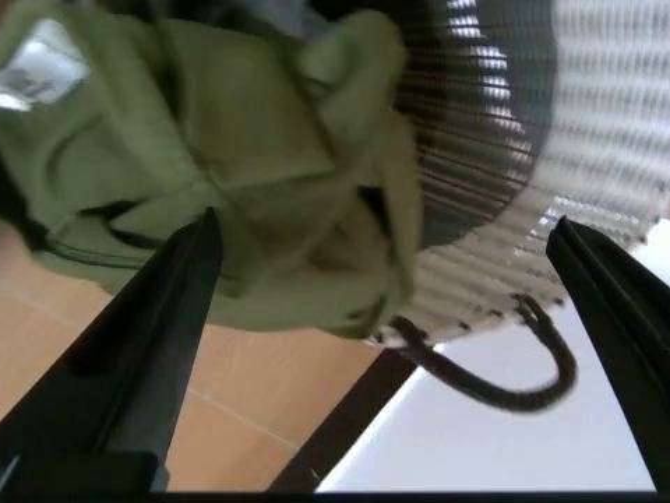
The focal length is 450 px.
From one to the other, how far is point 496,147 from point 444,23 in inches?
6.27

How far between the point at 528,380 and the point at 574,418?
0.294 ft

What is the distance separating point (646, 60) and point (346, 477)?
75.9 cm

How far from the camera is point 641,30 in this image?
39.5 centimetres

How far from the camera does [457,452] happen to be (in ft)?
2.442

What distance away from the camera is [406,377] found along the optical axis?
2.820ft

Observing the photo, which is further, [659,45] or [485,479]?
[485,479]

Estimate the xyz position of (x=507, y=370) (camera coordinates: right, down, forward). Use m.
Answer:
(0.300, 0.208, 0.778)

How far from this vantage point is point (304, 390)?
32.54 inches

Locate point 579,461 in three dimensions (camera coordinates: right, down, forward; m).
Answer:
(0.356, 0.305, 0.642)

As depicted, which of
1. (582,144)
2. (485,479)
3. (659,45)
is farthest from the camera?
(485,479)

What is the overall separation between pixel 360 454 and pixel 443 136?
1.895ft

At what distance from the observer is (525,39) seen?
47.8cm

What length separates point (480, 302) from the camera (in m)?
0.343

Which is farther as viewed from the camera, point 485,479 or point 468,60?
point 485,479

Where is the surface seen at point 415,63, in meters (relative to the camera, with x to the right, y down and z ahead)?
(0.103, -0.238, 0.578)

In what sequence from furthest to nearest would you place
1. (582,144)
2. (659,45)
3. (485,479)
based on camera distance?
(485,479) → (582,144) → (659,45)

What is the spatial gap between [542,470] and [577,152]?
46.8 cm

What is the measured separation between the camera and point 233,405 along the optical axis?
0.759 metres

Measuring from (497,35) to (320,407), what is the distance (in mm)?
673

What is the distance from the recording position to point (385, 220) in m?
0.196

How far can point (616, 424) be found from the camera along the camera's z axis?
64.3cm
